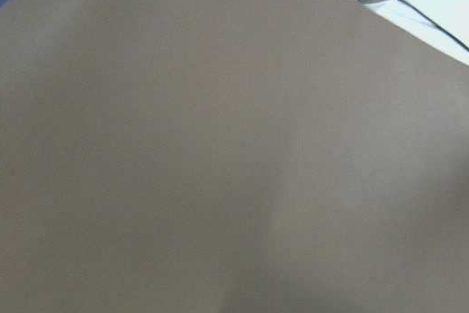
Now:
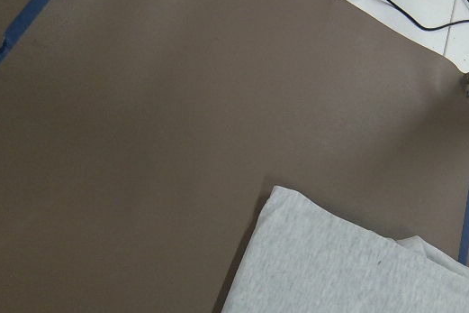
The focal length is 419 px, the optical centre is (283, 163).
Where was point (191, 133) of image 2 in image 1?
[159, 186]
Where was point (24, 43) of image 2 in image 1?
out of view
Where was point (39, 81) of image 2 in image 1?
out of view
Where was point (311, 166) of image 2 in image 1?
[328, 232]
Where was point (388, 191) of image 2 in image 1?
[437, 267]
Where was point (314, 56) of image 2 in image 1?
[335, 83]
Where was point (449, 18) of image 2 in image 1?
out of view
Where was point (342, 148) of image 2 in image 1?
[371, 206]
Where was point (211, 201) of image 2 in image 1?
[180, 285]
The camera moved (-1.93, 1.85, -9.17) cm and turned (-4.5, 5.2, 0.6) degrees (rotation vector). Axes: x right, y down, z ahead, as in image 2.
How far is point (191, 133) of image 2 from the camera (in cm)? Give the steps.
In image 1: (159, 186)
Lens distortion: small
Without the rotation = (159, 186) rotated by (4.5, -5.2, -0.6) degrees = (117, 155)
Disparity in x = 117 - 191 = -74 px
Pixels from centre = 117 - 283 = -166 px
Depth = (focal length * move right - pixels from centre * move ahead) / disparity = (419 * (-1.93) - (-166) * (-9.17)) / (-74) = (-808.67 - 1522.22) / (-74) = -2330.89 / (-74) = 31.5 cm
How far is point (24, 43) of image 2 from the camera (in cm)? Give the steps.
In image 1: out of view, so can't triangulate
Depth by eye ~ 28.5 cm
